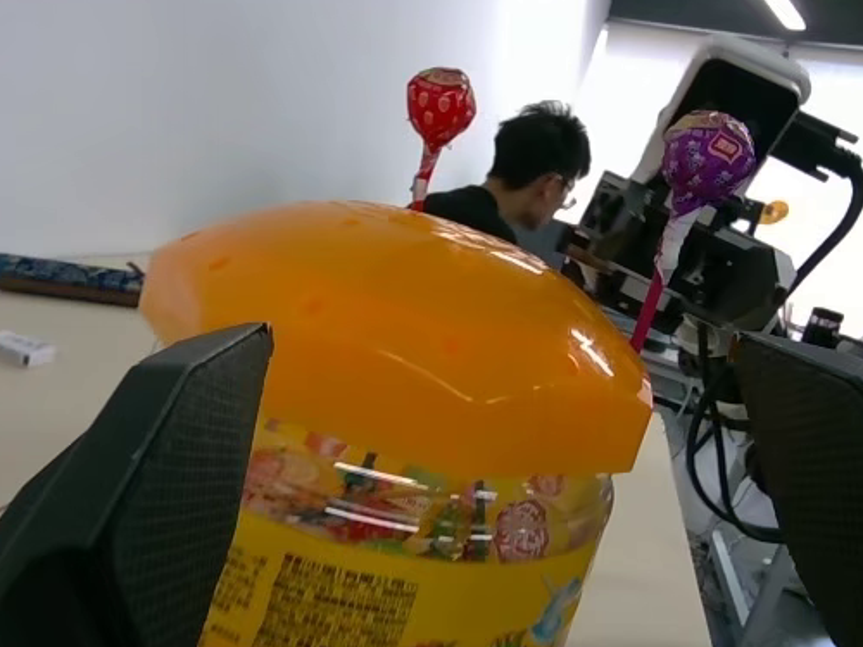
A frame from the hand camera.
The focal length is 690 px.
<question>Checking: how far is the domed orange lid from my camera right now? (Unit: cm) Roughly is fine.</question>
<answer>Its depth is about 14 centimeters.</answer>
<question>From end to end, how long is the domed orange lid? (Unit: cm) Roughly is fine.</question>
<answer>Probably 13 centimeters.</answer>
